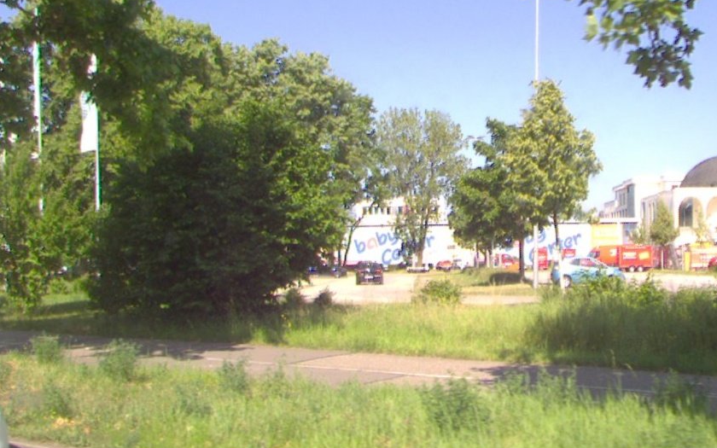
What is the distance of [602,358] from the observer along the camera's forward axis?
12.5m

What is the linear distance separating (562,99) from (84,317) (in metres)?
14.8

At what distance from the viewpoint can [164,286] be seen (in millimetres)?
19852

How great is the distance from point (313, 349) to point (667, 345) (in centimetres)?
641

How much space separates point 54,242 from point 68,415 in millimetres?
19134

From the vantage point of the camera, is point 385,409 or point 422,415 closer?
point 422,415

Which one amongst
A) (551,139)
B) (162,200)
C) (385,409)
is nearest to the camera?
(385,409)

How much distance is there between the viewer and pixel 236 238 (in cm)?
1955

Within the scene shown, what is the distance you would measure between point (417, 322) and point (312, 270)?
649 centimetres

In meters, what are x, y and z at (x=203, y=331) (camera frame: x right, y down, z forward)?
(-3.29, 2.24, 18.37)

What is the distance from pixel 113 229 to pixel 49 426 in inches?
562

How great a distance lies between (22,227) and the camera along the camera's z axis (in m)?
26.8

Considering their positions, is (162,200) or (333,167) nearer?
(162,200)

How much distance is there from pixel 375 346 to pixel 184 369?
4.19 metres

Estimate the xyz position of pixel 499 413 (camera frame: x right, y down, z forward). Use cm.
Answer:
(113, 146, 657)

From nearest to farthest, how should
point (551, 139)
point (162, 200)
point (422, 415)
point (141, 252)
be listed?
point (422, 415) → point (162, 200) → point (141, 252) → point (551, 139)

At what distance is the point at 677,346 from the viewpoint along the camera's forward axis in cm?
1164

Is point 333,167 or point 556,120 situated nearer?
point 333,167

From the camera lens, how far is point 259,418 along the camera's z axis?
7.48 m

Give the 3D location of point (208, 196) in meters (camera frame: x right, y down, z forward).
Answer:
(-3.23, -0.55, 18.90)

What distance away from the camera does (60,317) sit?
80.1 ft

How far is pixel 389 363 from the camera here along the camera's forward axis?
13426 mm

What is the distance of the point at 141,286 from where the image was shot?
1973cm
